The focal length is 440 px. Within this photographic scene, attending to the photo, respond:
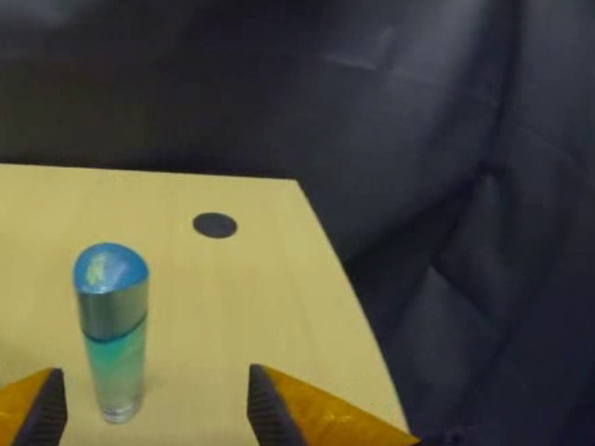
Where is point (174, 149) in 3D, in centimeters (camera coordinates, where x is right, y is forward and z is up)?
(-19.4, 68.5, 13.8)

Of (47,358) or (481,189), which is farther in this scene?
(481,189)

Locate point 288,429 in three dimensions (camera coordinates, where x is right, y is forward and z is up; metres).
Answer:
(0.002, 0.112, -0.064)

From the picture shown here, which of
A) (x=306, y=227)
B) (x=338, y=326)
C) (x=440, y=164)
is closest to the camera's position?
(x=338, y=326)

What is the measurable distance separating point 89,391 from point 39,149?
0.515 metres

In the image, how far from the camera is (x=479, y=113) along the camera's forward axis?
77.6 cm

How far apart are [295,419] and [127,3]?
2.085ft

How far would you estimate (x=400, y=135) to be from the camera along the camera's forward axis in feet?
2.497

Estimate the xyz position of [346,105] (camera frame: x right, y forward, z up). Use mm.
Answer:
(89, 706, 216)

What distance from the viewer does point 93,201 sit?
562mm

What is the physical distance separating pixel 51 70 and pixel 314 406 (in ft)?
2.153

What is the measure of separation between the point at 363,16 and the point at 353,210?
15.48 inches

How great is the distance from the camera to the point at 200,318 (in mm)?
413

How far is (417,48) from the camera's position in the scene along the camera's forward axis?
0.673 metres

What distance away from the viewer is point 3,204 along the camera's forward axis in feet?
1.658

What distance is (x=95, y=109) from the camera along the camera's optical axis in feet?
2.009

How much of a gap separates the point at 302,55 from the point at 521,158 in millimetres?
454

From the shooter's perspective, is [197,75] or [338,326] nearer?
[338,326]

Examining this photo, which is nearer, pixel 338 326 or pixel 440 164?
pixel 338 326

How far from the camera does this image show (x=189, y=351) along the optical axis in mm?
372

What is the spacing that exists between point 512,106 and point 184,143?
614mm

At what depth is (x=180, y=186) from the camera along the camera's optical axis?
2.119 ft

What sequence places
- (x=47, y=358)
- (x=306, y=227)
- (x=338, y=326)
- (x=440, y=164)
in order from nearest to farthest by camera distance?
(x=47, y=358) < (x=338, y=326) < (x=306, y=227) < (x=440, y=164)
